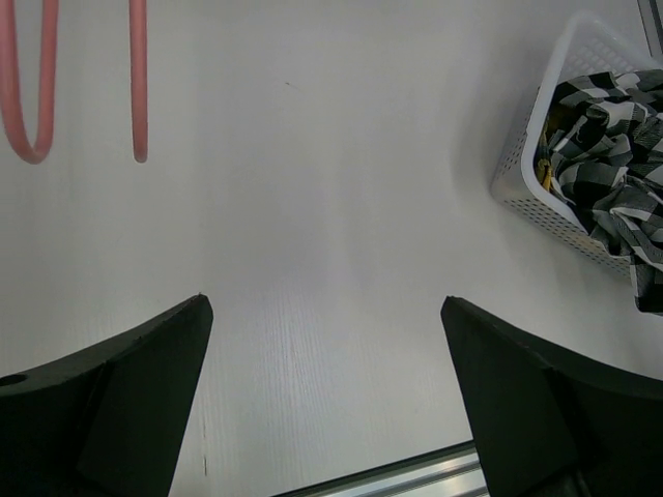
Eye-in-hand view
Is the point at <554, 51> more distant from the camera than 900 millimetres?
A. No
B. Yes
A. No
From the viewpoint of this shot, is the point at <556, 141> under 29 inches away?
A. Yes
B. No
A. Yes
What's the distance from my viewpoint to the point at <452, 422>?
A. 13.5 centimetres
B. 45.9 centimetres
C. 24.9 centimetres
B. 45.9 centimetres
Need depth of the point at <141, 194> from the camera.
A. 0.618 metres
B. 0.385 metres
B. 0.385 metres
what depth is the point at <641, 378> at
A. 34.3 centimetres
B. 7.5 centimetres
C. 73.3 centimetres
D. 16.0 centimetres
B. 7.5 centimetres
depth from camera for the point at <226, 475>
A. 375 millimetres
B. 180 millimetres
A. 375 millimetres
